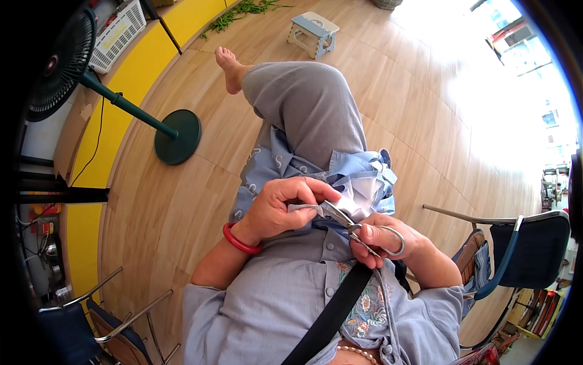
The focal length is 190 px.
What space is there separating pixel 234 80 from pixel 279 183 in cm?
45.5

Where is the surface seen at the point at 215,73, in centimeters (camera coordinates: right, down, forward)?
(-49.7, -70.9, 83.4)

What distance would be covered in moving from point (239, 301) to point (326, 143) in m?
0.27

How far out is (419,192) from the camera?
3.109 feet

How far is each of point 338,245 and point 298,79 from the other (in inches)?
10.97

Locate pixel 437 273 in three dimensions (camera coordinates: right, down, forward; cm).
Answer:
(23.9, 13.7, 23.6)

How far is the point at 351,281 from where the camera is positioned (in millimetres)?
224

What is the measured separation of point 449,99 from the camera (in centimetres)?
98.9

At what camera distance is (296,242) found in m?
0.30

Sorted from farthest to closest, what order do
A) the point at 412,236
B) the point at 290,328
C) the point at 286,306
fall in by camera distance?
the point at 412,236, the point at 286,306, the point at 290,328

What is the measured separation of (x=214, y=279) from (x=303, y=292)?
0.17 metres

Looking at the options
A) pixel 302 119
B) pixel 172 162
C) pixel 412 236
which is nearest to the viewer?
pixel 412 236

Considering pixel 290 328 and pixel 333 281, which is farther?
pixel 333 281

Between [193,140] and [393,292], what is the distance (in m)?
0.97

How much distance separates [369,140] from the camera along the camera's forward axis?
0.91 m

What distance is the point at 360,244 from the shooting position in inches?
8.97

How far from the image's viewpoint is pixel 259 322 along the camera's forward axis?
6.75 inches

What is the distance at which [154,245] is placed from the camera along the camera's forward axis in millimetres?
779

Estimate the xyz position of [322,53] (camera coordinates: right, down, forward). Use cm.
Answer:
(12.4, -81.0, 84.0)

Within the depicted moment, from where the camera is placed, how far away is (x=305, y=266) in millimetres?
239

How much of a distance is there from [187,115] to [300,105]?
812 mm

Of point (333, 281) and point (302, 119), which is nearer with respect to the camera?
point (333, 281)

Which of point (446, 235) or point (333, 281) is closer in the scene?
point (333, 281)
